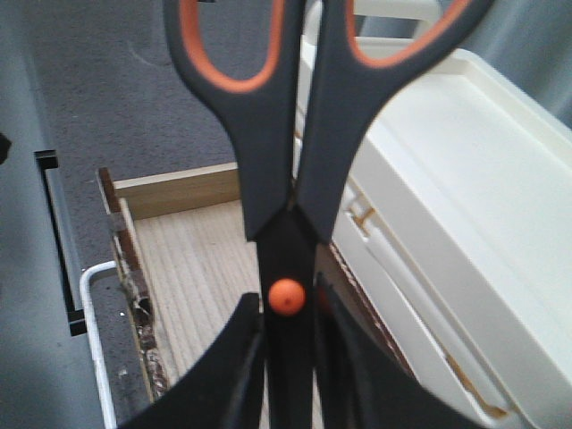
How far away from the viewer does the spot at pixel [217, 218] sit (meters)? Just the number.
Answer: 0.441
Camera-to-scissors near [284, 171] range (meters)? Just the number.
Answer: 0.097
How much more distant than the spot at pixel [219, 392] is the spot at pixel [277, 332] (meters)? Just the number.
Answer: 0.036
